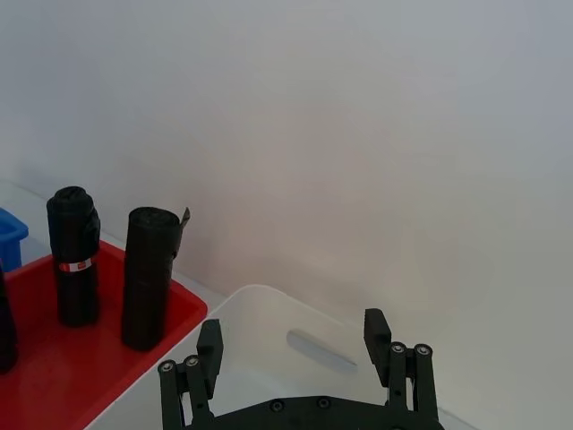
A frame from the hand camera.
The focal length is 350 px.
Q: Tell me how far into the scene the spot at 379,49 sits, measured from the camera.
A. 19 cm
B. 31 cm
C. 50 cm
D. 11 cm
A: B.
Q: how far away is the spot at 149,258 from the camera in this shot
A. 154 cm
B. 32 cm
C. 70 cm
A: B.
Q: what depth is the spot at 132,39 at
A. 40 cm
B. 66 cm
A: A.
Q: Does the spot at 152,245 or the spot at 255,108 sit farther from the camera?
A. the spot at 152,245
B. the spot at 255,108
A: B.
